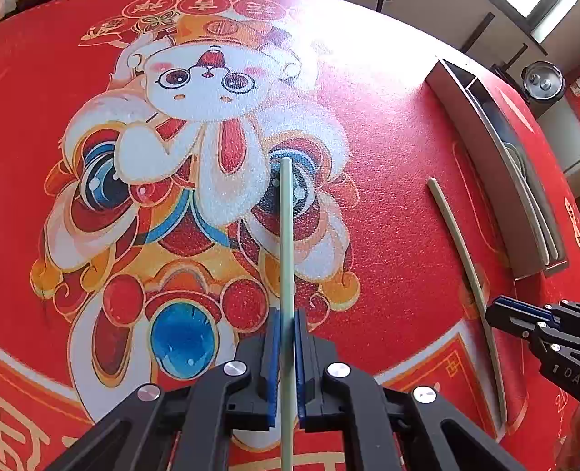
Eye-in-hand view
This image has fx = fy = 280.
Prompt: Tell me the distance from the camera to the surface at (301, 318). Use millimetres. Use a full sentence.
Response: The depth of the surface at (301, 318) is 111 mm.

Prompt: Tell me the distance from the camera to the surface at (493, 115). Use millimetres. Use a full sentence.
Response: The depth of the surface at (493, 115) is 274 mm.

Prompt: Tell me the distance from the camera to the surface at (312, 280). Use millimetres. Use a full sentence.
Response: The depth of the surface at (312, 280) is 155 mm.

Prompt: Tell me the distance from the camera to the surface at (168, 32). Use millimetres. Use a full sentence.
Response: The depth of the surface at (168, 32) is 213 mm.

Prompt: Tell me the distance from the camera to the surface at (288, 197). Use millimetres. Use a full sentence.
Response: The depth of the surface at (288, 197) is 159 mm.

